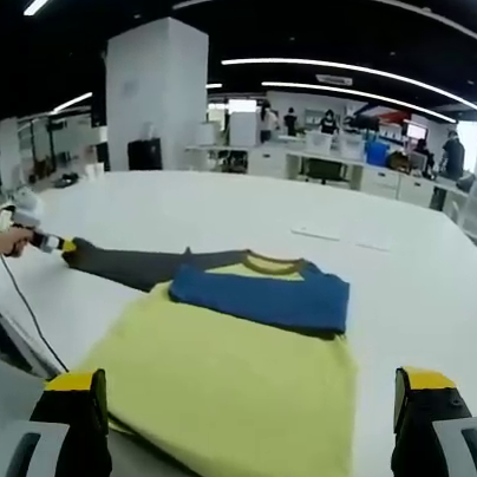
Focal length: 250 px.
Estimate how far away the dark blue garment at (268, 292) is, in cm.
44.7
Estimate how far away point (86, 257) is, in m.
0.513
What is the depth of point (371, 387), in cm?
27.5
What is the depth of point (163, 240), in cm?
60.7
